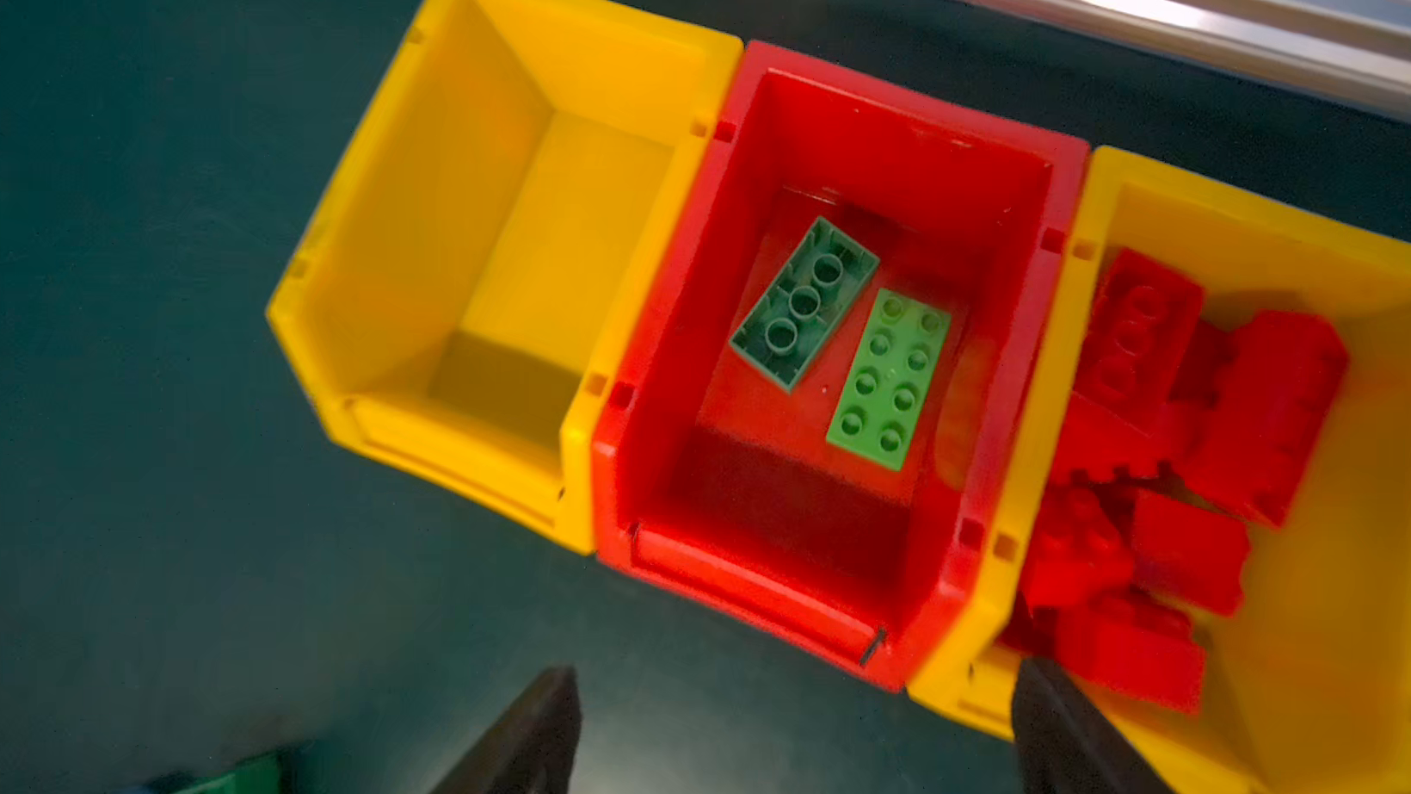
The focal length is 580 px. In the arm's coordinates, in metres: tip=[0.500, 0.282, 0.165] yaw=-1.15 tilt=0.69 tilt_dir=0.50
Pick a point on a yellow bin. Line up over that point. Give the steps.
Yellow bin: pixel (459, 299)
Going straight down, the gripper lands at: (789, 599)
Offset right in the image ≈ -0.148 m
Offset up in the image ≈ 0.115 m
Image right, in the arm's axes = (cos(yaw), sin(yaw)) = (cos(-1.15), sin(-1.15)) = (0.408, -0.913)
Image up, in the arm's axes = (-sin(yaw), cos(yaw)) = (0.913, 0.408)
Move = offset right * image right + offset up * image up = -0.148 * (0.408, -0.913) + 0.115 * (0.913, 0.408) = (0.045, 0.182) m
Target = tip + move = (0.500, 0.282) + (0.045, 0.182) = (0.545, 0.464) m
Distance to move = sqrt(0.045^2 + 0.182^2) = 0.187 m
Already lined up (within 0.02 m)? 0.187 >= 0.02, so no
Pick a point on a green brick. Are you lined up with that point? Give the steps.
Green brick: pixel (895, 363)
Going straight down, the gripper lands at: (789, 599)
Offset right in the image ≈ 0.043 m
Offset up in the image ≈ 0.081 m
Image right, in the arm's axes = (cos(yaw), sin(yaw)) = (cos(-1.15), sin(-1.15)) = (0.408, -0.913)
Image up, in the arm's axes = (-sin(yaw), cos(yaw)) = (0.913, 0.408)
Move = offset right * image right + offset up * image up = 0.043 * (0.408, -0.913) + 0.081 * (0.913, 0.408) = (0.091, -0.006) m
Target = tip + move = (0.500, 0.282) + (0.091, -0.006) = (0.591, 0.276) m
Distance to move = sqrt(0.091^2 + (-0.006)^2) = 0.091 m
Lined up (within 0.02 m)? 0.091 >= 0.02, so no
